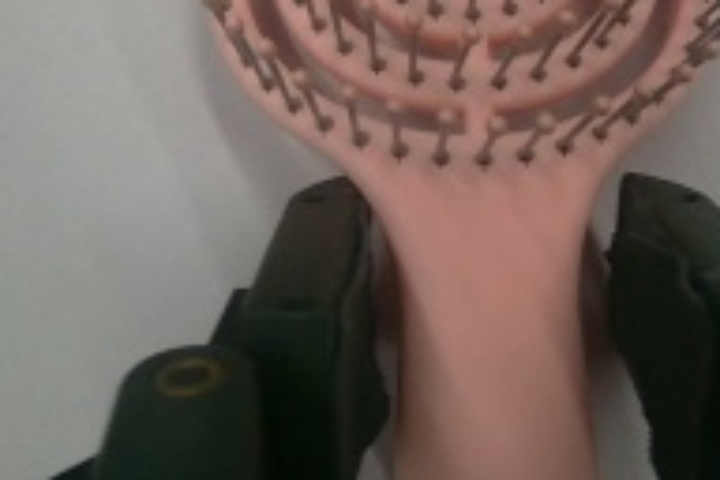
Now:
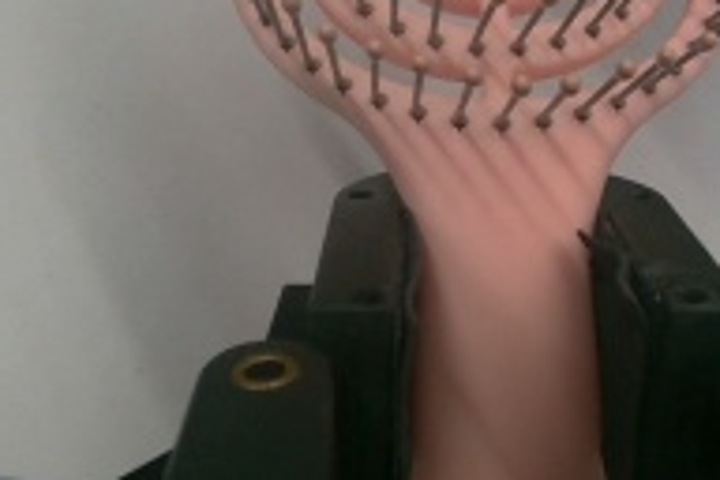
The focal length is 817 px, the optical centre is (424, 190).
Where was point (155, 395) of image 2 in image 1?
[277, 143]
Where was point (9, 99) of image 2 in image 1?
out of view
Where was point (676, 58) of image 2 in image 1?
moved
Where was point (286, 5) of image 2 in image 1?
moved
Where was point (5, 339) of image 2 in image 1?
[110, 71]
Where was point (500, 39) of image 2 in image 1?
moved
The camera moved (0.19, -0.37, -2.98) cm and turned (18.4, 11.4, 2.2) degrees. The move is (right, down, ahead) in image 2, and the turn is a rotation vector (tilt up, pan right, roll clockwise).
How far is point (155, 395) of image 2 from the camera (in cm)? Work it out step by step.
Match in image 1: (277, 143)
Lens distortion: small
With the camera's turn undone = (277, 143) rotated by (-18.4, -11.4, -2.2) degrees = (94, 426)
Disparity in x = 94 − 155 = -61 px
Pixels from centre = 94 − 424 = -330 px
Depth = (focal length × move right − pixels from centre × move ahead) / disparity = (817 × 0.19 − (-330) × (-2.98)) / (-61) = (155.23 − 983.4) / (-61) = -828.17 / (-61) = 13.6 cm
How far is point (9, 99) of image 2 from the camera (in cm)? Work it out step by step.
Match in image 1: out of view, so can't triangulate
Estimated depth ≈ 16.0 cm
